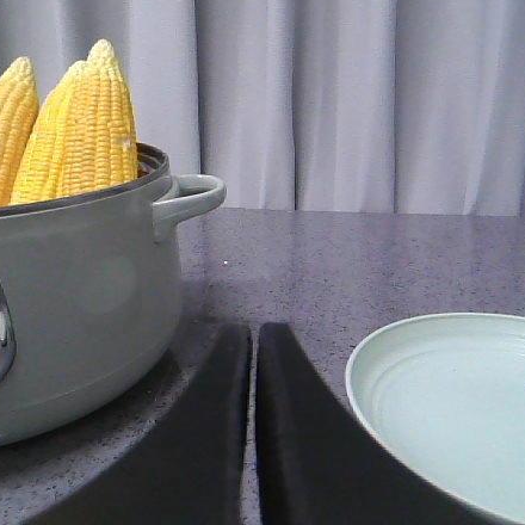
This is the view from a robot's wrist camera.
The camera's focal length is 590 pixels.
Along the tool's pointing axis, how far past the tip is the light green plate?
about 177 millimetres
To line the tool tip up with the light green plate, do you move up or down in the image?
down
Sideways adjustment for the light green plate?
right: 146 millimetres
